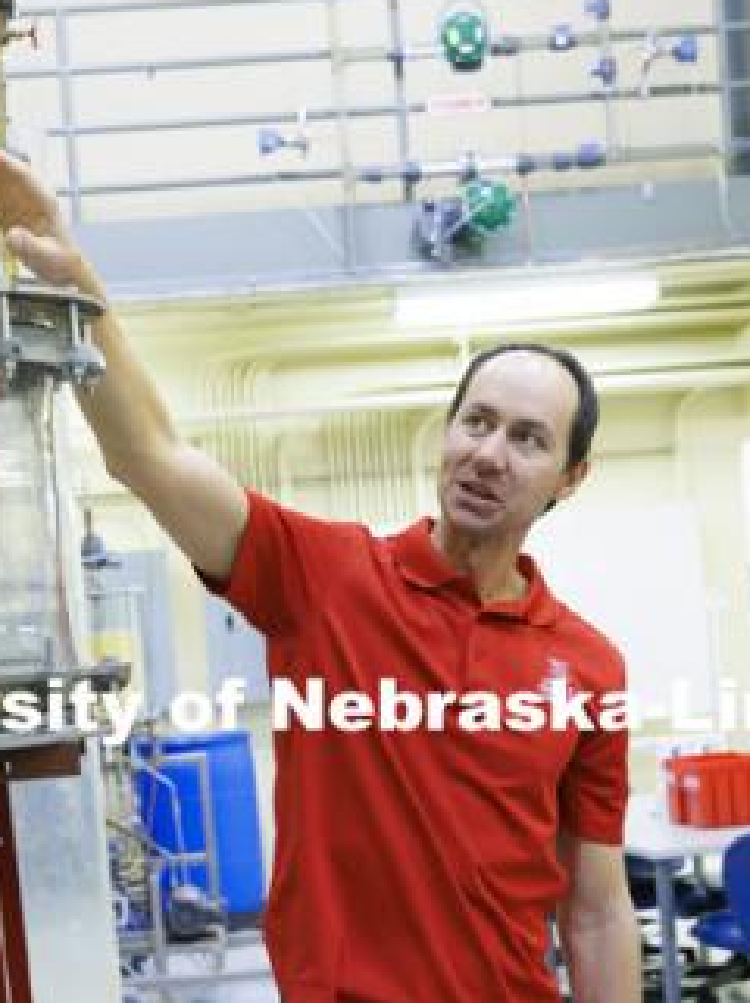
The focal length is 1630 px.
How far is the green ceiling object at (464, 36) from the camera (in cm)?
655.1
